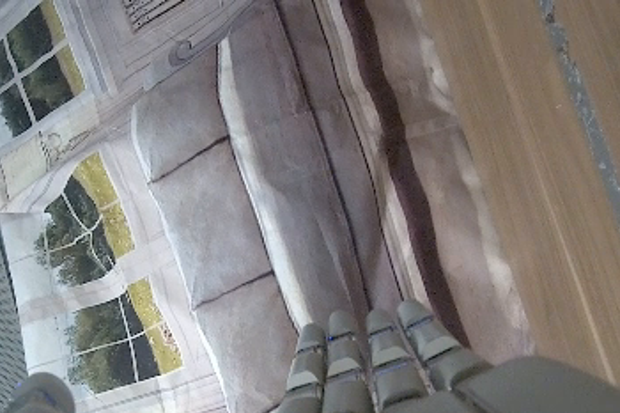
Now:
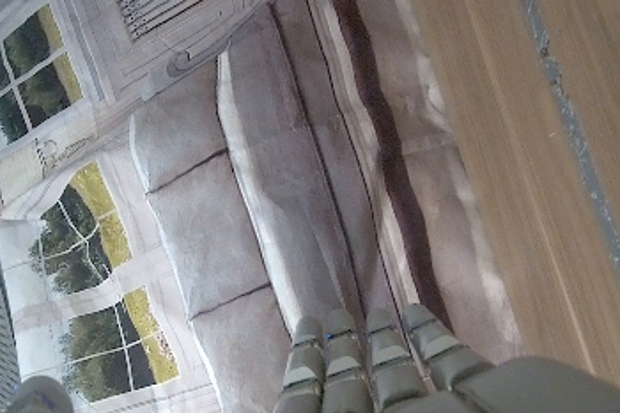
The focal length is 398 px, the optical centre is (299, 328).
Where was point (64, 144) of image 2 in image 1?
[67, 136]
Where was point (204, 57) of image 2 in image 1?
[205, 45]
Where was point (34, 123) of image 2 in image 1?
[38, 116]
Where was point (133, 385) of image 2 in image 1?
[138, 376]
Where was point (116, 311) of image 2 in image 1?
[120, 302]
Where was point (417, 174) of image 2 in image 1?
[421, 158]
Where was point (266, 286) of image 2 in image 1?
[269, 274]
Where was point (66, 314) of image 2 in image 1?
[71, 306]
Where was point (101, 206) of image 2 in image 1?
[104, 197]
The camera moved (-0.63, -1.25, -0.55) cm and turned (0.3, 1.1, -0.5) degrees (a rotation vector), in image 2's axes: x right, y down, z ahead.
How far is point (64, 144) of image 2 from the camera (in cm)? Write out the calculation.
Match in image 1: (67, 136)
Lens distortion: small, but non-square pixels can throw off triangulation
Estimated depth ≈ 72.6 cm
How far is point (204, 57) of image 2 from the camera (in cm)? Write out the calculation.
Match in image 1: (205, 45)
Lens distortion: small, but non-square pixels can throw off triangulation
Estimated depth ≈ 63.1 cm
